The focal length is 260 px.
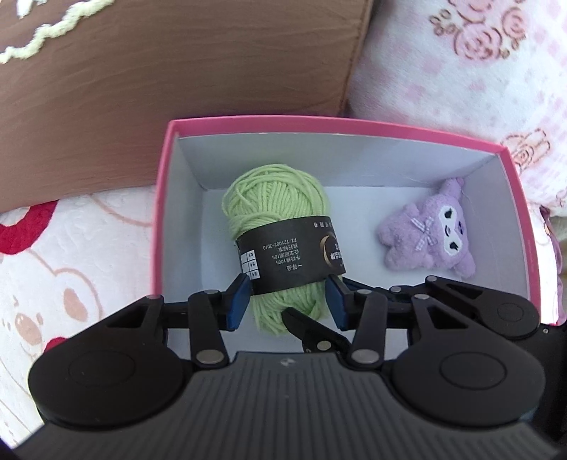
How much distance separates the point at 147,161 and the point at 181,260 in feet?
0.29

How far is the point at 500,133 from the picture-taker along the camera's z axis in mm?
176

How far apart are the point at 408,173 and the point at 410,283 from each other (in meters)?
0.11

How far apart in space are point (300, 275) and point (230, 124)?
96 mm

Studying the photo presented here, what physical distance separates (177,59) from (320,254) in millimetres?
131

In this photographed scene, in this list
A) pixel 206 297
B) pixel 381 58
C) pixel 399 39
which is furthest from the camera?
pixel 381 58

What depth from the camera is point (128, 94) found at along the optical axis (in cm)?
12.2

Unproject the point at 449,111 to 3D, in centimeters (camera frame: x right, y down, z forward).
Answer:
(13.3, -8.7, 17.2)

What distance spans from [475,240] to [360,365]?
0.25 m

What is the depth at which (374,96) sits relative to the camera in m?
0.19

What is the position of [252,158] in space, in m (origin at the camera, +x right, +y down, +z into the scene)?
(-0.025, -0.044, 0.191)

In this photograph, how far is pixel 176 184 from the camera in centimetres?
15.6

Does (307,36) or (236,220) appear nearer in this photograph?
(307,36)

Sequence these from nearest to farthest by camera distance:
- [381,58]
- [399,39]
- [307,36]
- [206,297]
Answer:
[206,297]
[307,36]
[399,39]
[381,58]

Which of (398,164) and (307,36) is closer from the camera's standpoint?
(307,36)

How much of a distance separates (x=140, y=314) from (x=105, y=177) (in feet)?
0.55

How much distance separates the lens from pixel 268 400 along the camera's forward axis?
47mm

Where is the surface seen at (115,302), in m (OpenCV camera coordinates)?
(-0.157, 0.078, 0.199)

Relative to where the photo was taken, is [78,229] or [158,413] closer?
[158,413]

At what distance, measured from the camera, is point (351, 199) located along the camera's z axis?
25.7cm

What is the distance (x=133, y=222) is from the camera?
221mm

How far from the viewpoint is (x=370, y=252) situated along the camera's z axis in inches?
9.58

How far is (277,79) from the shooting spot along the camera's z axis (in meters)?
0.14
